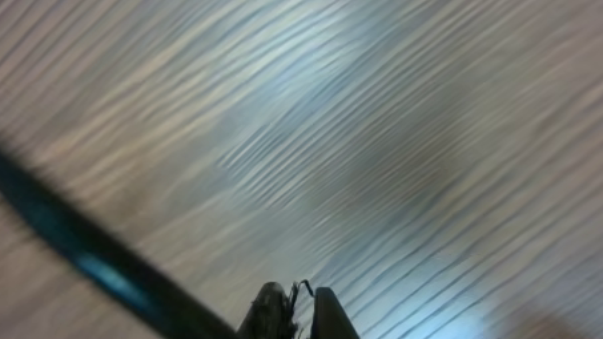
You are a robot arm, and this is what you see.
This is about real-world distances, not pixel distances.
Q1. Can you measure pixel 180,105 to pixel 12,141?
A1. About 11.4cm.

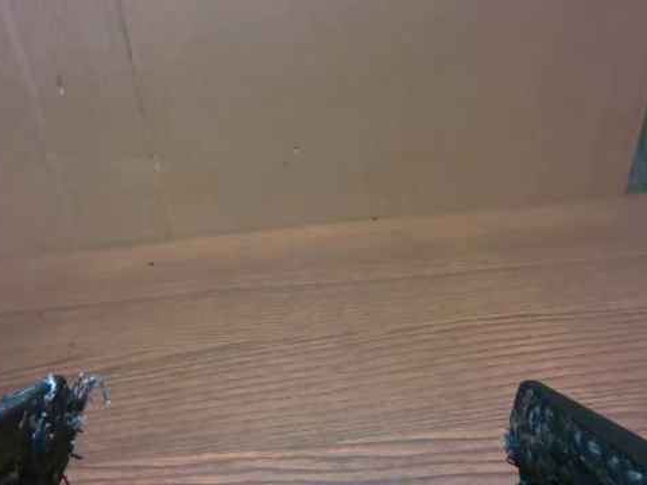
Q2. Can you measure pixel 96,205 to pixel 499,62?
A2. About 57.8cm.

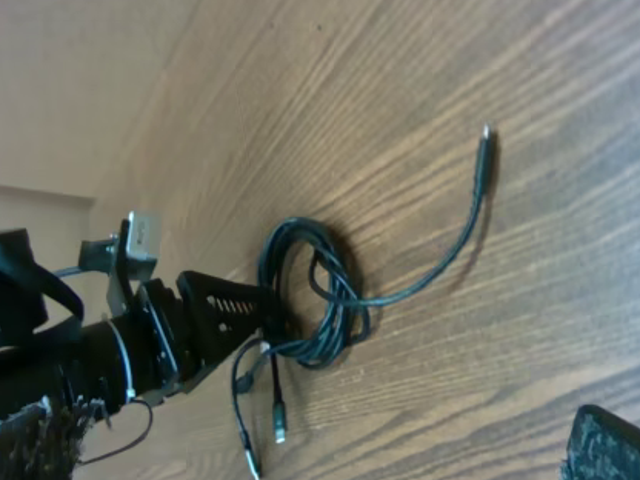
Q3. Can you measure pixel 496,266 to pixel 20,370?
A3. About 27.0cm.

